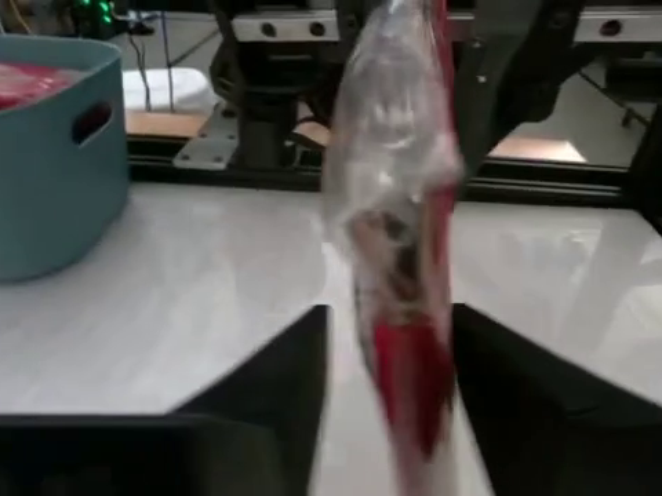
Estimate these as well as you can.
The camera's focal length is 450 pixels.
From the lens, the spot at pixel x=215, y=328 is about 0.278 m away.
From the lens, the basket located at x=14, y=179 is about 0.263 m away.
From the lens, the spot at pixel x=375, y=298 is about 0.085 m away.
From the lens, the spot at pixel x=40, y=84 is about 0.311 m away.
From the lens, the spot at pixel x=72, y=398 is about 0.236 m away.
